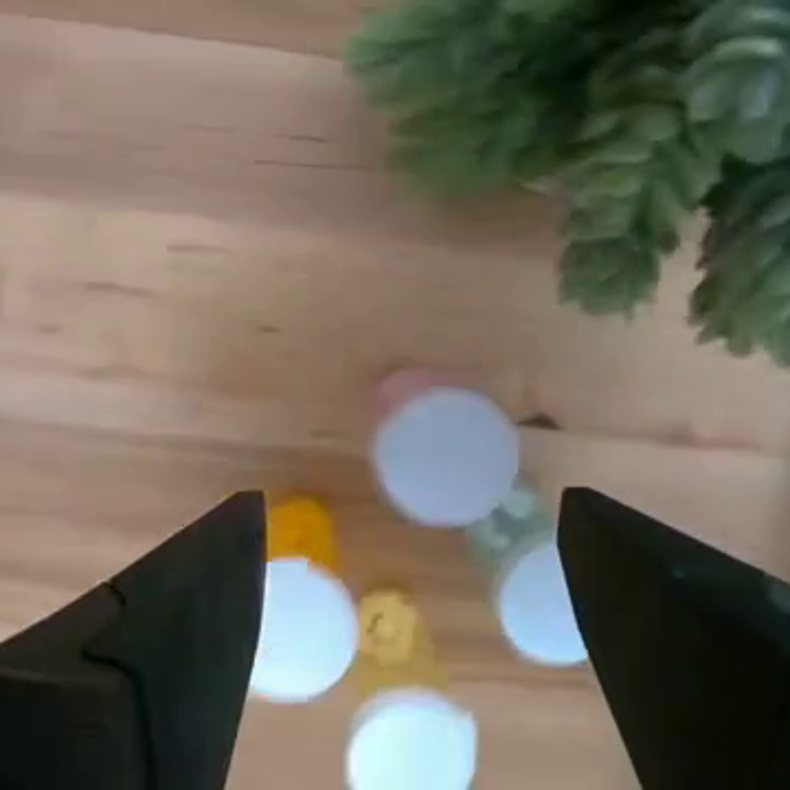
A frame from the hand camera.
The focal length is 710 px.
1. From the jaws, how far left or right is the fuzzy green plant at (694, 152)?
That's 33 mm to the right.
